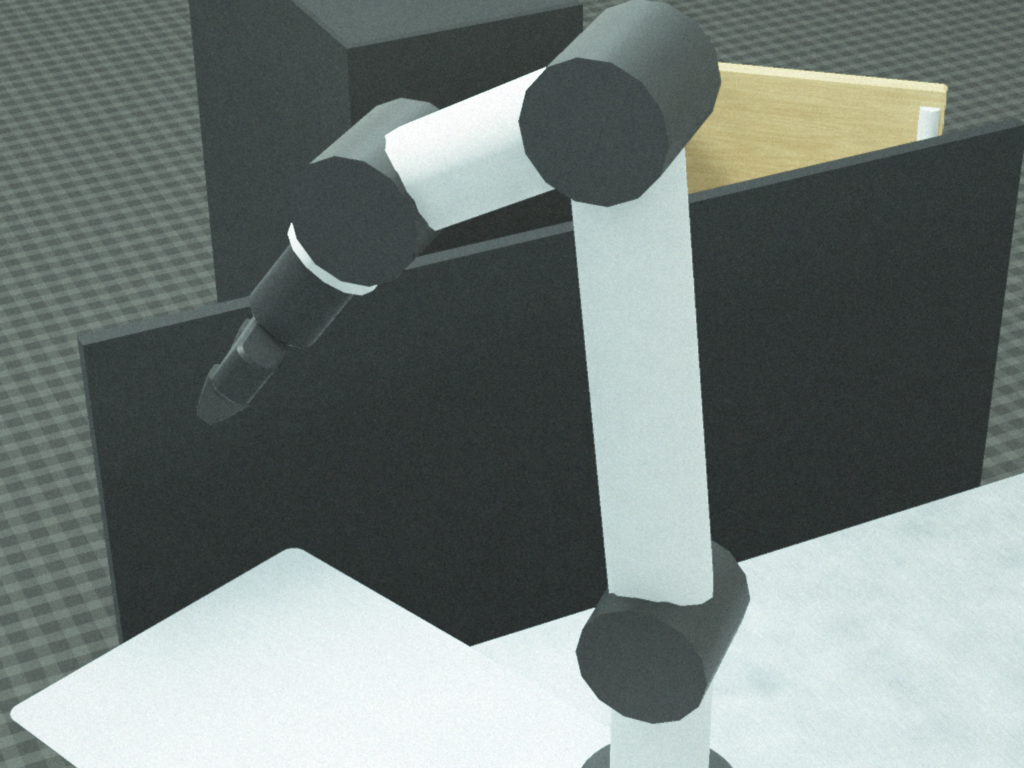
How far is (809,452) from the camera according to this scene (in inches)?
95.17

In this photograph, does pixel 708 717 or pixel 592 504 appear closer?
pixel 708 717

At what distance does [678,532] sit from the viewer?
1459 mm

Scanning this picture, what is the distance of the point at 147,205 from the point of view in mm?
4510

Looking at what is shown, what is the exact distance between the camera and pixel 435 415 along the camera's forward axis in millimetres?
2141

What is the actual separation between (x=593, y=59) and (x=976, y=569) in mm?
852

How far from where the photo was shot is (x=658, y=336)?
54.39 inches

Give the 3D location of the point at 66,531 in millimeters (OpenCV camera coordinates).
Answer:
(-750, 248, 3439)

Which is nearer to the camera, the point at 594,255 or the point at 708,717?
the point at 594,255

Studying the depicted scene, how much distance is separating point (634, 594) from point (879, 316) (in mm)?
967

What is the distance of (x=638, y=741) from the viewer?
1.557 meters

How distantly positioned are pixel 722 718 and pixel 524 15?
1096 mm

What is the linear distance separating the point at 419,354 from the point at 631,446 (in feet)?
2.287

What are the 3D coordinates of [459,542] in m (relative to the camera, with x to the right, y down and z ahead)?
(-0.057, 0.173, 2.237)

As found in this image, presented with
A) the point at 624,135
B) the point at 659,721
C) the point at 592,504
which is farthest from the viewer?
the point at 592,504

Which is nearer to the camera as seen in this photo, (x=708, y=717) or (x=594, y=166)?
(x=594, y=166)

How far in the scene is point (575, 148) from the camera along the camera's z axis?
1.307m

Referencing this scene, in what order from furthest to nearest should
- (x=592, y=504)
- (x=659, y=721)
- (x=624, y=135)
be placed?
(x=592, y=504), (x=659, y=721), (x=624, y=135)

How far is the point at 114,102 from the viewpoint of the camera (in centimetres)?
500.6

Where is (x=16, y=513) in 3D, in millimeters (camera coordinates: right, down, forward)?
(-845, 221, 3486)

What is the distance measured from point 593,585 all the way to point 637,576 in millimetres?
885

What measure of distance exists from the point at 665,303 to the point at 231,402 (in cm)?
35.5

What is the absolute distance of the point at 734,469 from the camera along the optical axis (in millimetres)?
2374
